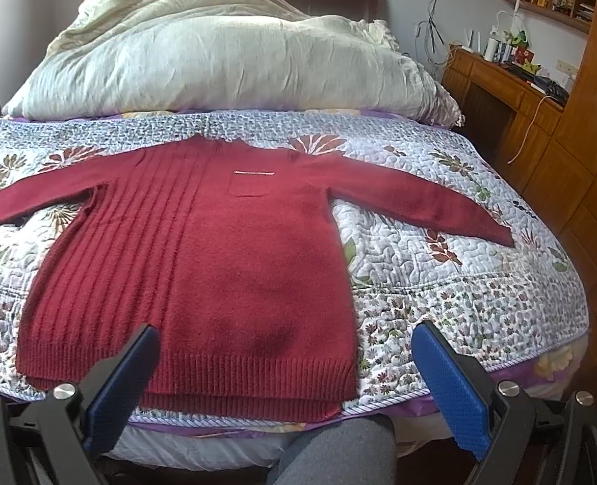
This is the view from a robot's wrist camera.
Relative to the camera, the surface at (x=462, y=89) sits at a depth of 77.2 in.
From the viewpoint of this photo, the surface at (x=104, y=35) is 28.6 in away.
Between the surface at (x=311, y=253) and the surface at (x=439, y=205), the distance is 12.0 in.
